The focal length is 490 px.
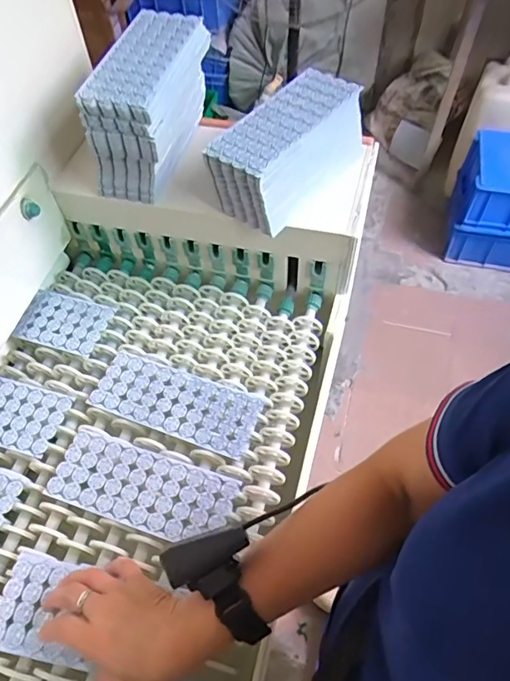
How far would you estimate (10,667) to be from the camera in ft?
1.412

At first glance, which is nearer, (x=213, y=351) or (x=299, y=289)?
(x=213, y=351)

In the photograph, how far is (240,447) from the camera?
0.548 metres

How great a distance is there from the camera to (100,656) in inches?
14.35

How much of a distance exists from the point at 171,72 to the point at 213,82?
76.80 inches

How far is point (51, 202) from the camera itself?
68.7 cm

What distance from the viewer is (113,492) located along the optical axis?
1.701 feet

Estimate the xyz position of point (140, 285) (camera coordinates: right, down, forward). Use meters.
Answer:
(-0.166, -0.078, 0.722)

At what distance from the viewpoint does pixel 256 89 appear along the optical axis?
7.501 ft

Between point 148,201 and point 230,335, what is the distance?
0.205 m

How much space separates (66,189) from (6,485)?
39.4 cm

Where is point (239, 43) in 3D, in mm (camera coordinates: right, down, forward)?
(-69, -1229, 2194)

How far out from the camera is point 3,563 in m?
0.487

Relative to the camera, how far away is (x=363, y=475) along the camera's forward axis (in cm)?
39.9

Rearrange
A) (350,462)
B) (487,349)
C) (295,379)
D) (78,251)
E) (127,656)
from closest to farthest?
(127,656) < (295,379) < (78,251) < (350,462) < (487,349)

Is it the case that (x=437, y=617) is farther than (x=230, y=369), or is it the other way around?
(x=230, y=369)

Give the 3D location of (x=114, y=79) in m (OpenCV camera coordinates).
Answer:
(-0.161, -0.294, 0.589)

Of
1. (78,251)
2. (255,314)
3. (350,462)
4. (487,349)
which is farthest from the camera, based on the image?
(487,349)

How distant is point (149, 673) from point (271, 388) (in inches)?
13.38

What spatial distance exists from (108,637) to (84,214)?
0.541 meters

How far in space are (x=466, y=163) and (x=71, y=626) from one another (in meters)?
1.764

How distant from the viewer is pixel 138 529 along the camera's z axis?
49.5 centimetres

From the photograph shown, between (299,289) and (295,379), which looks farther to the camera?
(299,289)
